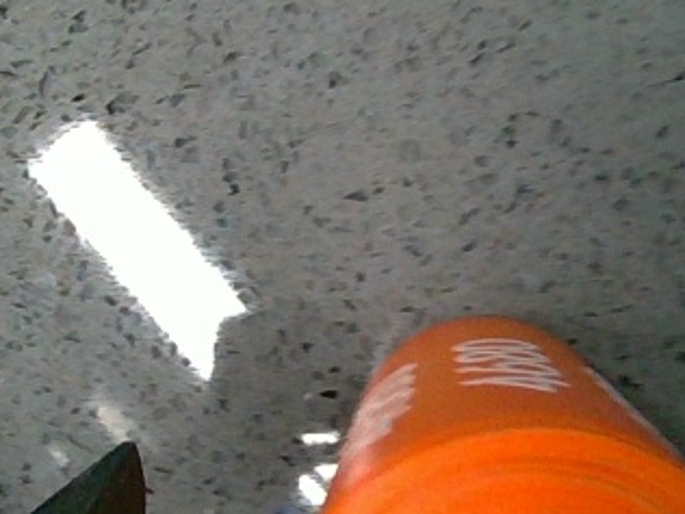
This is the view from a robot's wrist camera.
**Question:** What is the distance between the camera and the surface at (608, 322)?
A) 148mm
B) 232mm
**Answer:** A) 148mm

**Question:** what's the real distance the surface at (306, 187) to the surface at (681, 348)
A) 71mm
B) 47mm
**Answer:** A) 71mm

**Question:** Tell me if the surface at (18, 50) is beyond 70mm from the camera.
A) Yes
B) No
**Answer:** A) Yes

**Question:** How far off is the surface at (538, 122) from whoever took this picture?
A) 214mm
B) 70mm
C) 102mm
D) 148mm
**Answer:** D) 148mm

**Question:** distance camera the surface at (306, 187)
A) 32mm
B) 152mm
C) 54mm
D) 91mm
**Answer:** B) 152mm

**Question:** depth from camera for the surface at (673, 55)
A) 145mm
B) 256mm
**Answer:** A) 145mm

